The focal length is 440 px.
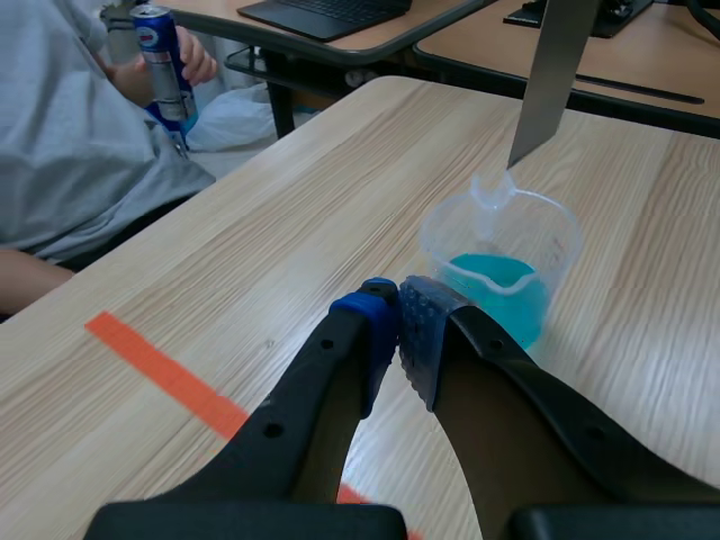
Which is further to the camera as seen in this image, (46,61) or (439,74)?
(439,74)

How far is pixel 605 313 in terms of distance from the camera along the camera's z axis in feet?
1.08

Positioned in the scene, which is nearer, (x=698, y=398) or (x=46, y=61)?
(x=698, y=398)

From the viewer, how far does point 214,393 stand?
0.30 m

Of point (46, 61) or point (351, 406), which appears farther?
point (46, 61)

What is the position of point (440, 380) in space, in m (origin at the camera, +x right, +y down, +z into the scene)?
(0.017, 0.022, 0.096)

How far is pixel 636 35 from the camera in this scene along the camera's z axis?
0.71 meters

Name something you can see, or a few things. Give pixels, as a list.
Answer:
- beaker [503,269]

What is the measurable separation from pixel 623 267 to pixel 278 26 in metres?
0.82

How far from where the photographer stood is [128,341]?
1.116ft

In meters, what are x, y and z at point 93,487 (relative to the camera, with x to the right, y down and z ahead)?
(-0.163, 0.126, 0.264)

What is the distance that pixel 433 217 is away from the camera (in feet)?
0.96

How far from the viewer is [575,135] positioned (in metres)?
0.51

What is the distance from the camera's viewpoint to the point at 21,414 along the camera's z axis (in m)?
0.30

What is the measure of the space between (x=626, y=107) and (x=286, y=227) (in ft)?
1.50

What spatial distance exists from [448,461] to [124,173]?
622 mm

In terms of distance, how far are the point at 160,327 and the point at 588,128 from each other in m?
0.51

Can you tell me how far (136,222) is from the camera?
662 mm
